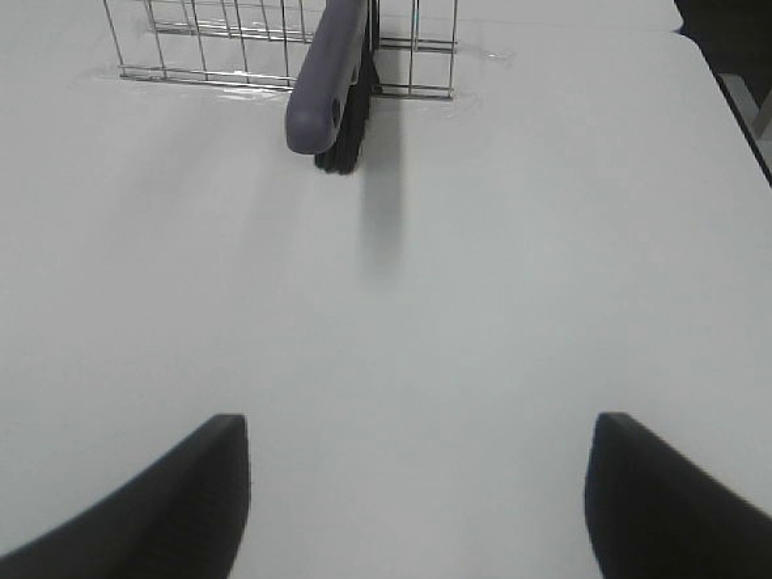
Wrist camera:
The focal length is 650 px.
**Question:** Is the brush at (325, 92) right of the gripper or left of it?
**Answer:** left

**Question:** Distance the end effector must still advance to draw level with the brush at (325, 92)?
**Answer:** approx. 276 mm

